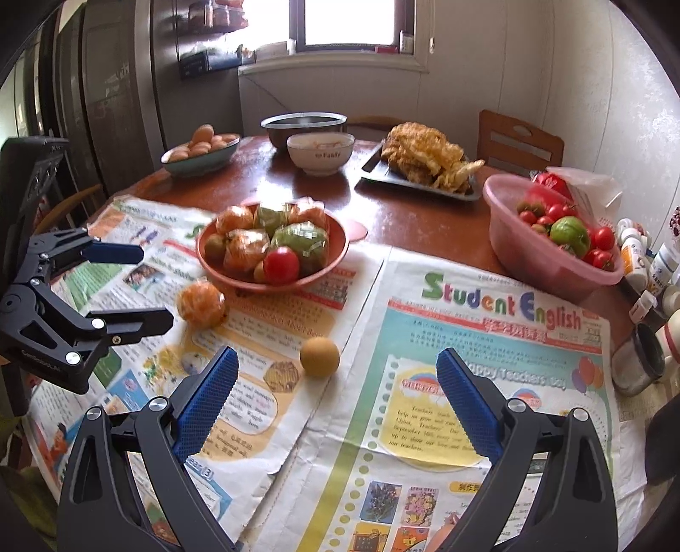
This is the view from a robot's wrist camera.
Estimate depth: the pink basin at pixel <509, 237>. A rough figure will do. approx. 22 cm
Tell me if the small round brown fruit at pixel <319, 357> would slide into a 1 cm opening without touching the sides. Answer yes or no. no
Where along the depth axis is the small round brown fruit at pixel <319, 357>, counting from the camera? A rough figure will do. approx. 16 cm
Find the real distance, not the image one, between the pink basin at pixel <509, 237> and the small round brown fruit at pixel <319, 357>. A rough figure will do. approx. 22 cm
